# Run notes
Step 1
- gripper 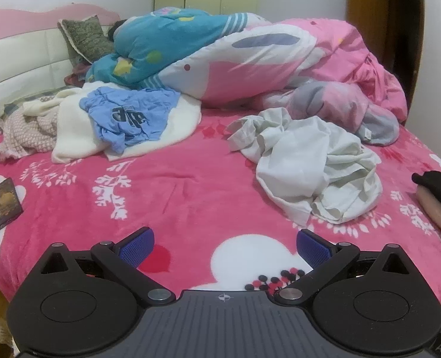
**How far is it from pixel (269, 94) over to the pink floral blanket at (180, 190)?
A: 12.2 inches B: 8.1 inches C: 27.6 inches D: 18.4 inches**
D

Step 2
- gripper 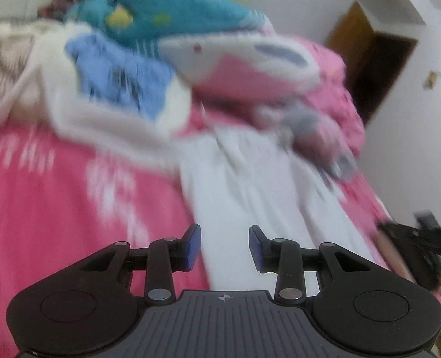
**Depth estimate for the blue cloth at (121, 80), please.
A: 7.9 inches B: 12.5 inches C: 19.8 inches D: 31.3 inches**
B

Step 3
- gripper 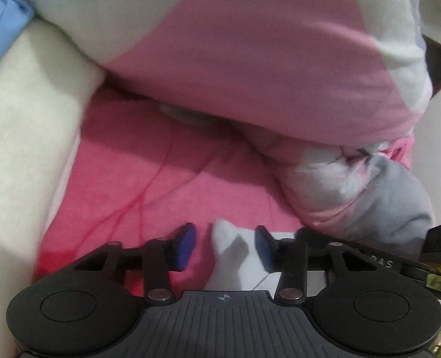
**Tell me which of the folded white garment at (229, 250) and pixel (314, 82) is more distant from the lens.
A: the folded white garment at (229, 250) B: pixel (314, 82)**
A

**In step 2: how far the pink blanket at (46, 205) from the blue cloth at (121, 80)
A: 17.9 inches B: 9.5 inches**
B

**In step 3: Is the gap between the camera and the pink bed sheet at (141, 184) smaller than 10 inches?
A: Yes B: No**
A

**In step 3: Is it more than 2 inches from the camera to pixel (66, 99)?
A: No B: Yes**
B

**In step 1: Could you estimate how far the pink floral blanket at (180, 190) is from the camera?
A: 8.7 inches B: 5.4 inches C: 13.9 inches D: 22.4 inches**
C

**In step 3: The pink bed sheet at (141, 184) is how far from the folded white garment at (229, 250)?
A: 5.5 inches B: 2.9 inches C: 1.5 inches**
B

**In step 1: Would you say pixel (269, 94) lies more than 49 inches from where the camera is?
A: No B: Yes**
A

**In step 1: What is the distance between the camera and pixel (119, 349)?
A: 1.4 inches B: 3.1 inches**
A

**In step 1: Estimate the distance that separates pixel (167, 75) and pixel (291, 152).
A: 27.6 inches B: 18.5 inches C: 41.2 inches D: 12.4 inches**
B

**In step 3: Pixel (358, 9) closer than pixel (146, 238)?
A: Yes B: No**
A

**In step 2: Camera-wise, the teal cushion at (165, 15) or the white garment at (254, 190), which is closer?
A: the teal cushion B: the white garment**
B

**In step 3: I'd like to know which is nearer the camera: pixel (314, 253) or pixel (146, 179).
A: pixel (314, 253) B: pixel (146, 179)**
A

